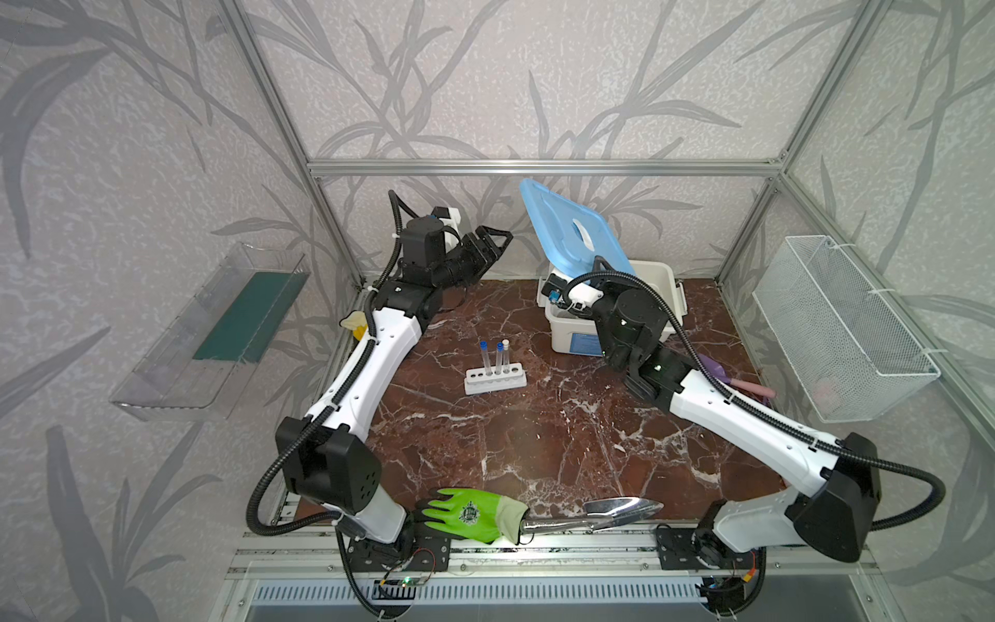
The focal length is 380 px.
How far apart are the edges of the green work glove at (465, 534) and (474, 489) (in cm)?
8.3
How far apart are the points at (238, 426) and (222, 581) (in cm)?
28.4
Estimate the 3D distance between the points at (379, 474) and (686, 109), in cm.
97.1
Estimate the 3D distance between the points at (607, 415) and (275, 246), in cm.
88.9
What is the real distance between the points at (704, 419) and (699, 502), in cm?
43.3
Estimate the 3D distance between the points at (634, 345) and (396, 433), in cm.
64.7
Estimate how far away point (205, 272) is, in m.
0.690
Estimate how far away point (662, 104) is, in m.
0.879
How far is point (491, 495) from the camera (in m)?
0.818
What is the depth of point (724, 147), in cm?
96.5
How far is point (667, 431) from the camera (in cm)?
92.2
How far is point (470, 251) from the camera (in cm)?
67.4
